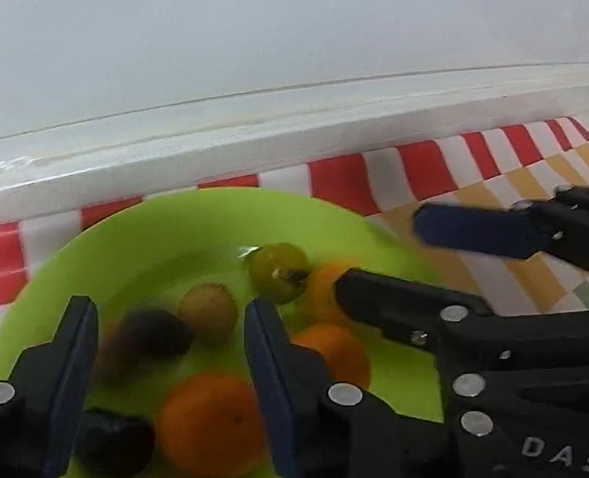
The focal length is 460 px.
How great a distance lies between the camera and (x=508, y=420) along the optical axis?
3.19 inches

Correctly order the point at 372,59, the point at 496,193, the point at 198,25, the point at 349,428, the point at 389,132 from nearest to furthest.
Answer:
the point at 349,428
the point at 198,25
the point at 372,59
the point at 389,132
the point at 496,193

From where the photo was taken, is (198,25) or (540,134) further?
(540,134)

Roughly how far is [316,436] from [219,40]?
18.4cm

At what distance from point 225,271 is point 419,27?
0.638ft

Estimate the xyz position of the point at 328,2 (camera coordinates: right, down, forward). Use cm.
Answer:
(2.4, -12.2, 21.6)

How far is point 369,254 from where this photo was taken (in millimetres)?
233

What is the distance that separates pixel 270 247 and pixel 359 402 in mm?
130

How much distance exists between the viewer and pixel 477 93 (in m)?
0.331

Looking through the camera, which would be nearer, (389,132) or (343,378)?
(343,378)

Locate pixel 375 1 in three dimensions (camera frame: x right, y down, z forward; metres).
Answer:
(0.053, -0.130, 0.231)

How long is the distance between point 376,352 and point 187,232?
0.110 m

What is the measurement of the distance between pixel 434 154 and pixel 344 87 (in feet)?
0.309

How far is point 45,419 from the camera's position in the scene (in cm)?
7.1

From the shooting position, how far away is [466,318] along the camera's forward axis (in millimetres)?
113

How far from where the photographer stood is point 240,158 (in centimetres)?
24.7

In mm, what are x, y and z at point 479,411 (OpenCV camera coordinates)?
(40, 35, 84)

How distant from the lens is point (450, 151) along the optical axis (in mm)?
327

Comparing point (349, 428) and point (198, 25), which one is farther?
point (198, 25)

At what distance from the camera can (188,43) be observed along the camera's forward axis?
19.4 cm

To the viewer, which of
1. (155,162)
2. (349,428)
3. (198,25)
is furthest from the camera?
(155,162)

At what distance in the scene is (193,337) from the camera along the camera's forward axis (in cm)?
18.5

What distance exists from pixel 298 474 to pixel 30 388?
55 millimetres
